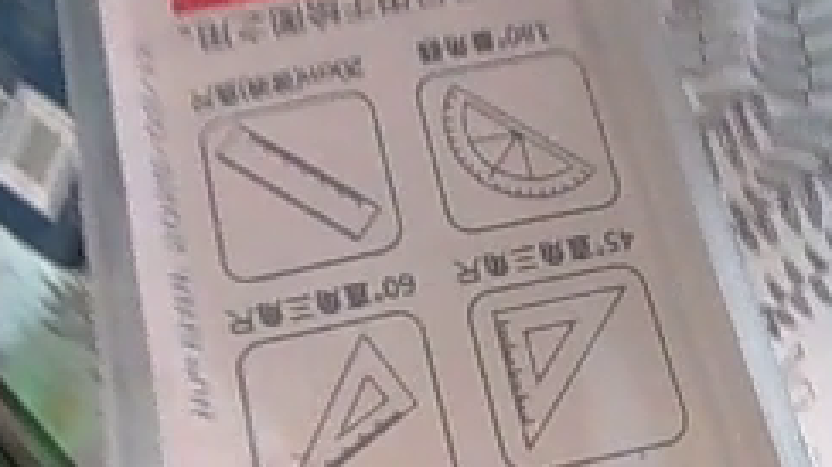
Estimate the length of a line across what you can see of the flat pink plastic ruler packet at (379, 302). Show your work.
Real size ~ 8.0 cm
Opposite edges: (124, 398), (702, 181)
Size in pixels = sqrt((702 - 124)**2 + (398 - 181)**2) = 617 px
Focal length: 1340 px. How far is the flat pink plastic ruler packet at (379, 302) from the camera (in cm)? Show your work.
Distance = focal length * real size / size in pixels = 1340 * 8.0 / 617 = 17.4 cm
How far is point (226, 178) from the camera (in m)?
0.176
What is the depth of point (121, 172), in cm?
18.1
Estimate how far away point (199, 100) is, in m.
0.181
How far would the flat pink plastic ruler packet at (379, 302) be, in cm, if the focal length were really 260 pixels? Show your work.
Distance = focal length * real size / size in pixels = 260 * 8.0 / 617 = 3.4 cm
